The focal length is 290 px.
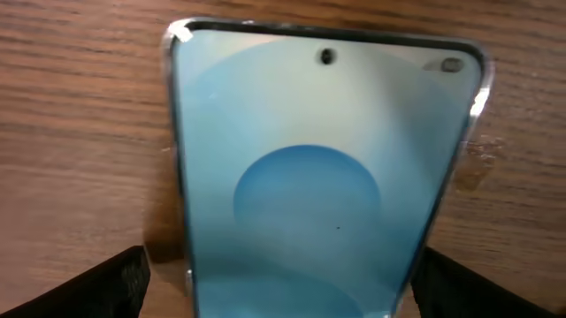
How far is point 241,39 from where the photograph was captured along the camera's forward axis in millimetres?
60

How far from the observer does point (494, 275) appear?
0.100 meters

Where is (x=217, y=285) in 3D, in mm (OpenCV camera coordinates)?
(-21, 39, 89)

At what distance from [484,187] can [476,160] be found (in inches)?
0.40

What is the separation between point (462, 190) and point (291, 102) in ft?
0.195

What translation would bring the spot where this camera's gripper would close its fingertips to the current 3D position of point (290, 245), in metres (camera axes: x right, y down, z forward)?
(0.003, -0.009, -0.013)

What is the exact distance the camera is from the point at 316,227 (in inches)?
3.12

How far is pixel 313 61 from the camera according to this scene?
2.43 inches

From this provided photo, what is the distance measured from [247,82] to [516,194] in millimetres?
85

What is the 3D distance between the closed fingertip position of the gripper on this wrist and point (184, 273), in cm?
3.6

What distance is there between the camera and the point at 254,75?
0.063 m

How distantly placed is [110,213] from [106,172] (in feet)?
0.050

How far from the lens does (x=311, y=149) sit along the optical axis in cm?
7.0

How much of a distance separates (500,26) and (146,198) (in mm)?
105

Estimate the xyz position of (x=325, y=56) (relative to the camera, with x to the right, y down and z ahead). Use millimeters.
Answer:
(9, -22, 61)

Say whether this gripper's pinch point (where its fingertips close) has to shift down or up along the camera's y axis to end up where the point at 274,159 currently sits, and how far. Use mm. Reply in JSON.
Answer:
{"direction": "up", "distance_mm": 34}

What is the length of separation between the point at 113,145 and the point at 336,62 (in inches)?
2.57

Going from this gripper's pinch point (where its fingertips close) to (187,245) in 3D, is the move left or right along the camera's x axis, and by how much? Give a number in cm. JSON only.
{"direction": "left", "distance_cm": 2.7}

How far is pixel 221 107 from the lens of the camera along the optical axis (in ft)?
0.215

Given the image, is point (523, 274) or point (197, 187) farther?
point (523, 274)

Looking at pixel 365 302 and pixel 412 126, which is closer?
pixel 412 126

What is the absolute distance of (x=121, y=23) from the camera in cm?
6.7

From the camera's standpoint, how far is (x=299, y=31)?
0.066 meters

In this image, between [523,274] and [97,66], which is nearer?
[97,66]

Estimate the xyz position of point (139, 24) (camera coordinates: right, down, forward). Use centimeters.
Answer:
(-3.4, -3.2, 6.7)
